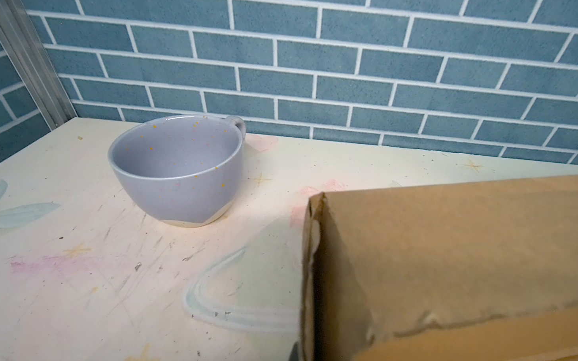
How far away from the viewer does point [138, 282] sit?
=> Around 24.0cm.
What's the as-the-crow-flies distance from point [261, 286] to point [420, 134]?
=> Around 37.2cm.
What's the range from the camera to point [261, 286]?
=> Around 23.6cm.
